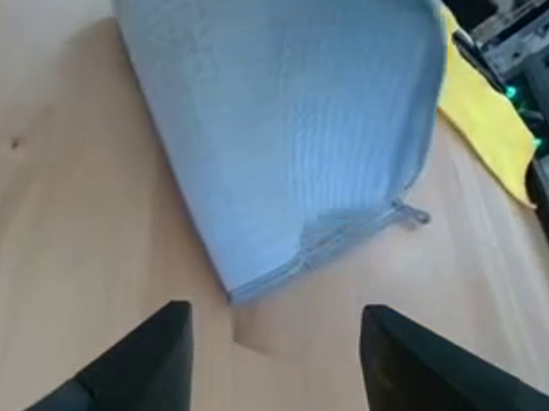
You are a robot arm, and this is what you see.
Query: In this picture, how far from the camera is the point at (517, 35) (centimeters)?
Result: Maybe 392.7 cm.
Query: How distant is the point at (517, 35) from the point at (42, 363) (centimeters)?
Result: Straight line: 423.7 cm.
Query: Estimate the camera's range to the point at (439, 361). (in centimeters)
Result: It's 7.8 cm away.
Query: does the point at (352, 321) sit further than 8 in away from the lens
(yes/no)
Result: yes
